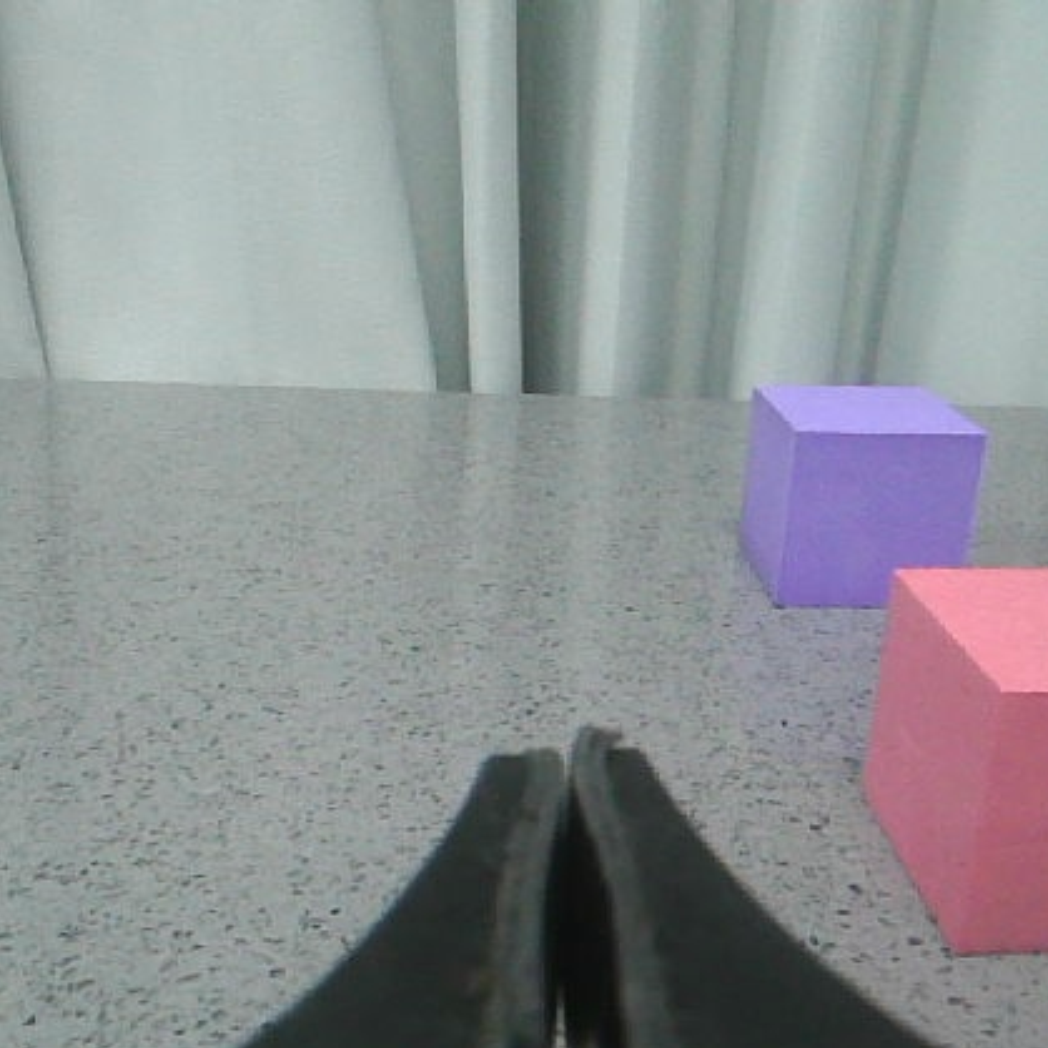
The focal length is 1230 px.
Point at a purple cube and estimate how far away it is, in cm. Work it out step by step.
Position in the image: (863, 475)
Edges: (745, 496), (976, 496)
Size in the image = 976 - 745 = 231 px
True size ≈ 7.8 cm
Distance = focal length · true size / size in the image = 1230 · 7.8 / 231 = 41.5 cm
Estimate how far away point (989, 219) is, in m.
0.64
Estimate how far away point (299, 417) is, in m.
0.59
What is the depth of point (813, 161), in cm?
62.4
